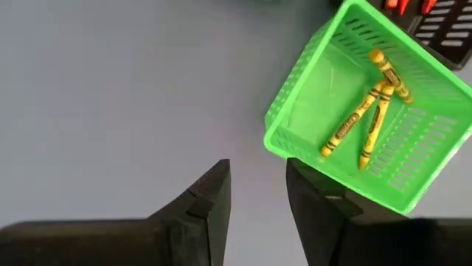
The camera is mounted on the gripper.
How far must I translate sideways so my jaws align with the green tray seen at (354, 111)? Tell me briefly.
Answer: Best guess: 9.6 centimetres to the right.
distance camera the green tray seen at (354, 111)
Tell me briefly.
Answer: Roughly 21.8 centimetres from the viewpoint.
